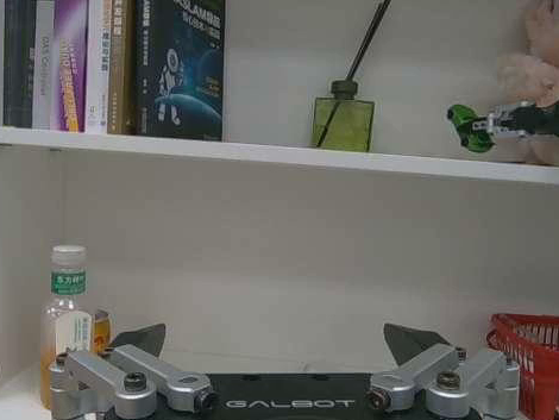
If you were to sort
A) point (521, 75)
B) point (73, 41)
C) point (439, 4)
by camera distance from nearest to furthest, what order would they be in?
point (73, 41)
point (521, 75)
point (439, 4)

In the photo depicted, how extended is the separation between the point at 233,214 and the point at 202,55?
0.249m

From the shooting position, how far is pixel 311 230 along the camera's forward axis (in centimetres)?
76.6

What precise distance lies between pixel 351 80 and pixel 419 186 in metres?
0.193

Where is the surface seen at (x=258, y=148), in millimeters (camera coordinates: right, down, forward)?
(-24, -68, 521)

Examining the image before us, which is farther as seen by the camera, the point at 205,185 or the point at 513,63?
the point at 205,185

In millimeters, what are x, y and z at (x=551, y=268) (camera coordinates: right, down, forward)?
(438, 95, 778)

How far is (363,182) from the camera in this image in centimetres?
74.9

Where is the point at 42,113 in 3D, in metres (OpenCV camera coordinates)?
(-0.306, -0.124, 0.589)

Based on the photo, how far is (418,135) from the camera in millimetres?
758

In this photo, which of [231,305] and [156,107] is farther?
[231,305]

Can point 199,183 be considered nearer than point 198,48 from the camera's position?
No

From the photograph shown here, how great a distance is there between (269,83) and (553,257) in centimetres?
53.5

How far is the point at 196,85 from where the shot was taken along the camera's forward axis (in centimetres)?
66.3

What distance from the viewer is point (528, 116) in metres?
0.528

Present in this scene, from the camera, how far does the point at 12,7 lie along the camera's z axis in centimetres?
55.5

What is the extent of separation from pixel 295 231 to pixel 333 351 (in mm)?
213

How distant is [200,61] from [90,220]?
318 mm

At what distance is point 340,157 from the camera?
522 mm

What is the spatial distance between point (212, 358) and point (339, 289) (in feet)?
0.783

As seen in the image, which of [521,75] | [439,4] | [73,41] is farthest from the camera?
[439,4]

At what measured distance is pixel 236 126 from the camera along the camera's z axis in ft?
2.454

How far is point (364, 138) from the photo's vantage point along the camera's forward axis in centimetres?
71.7
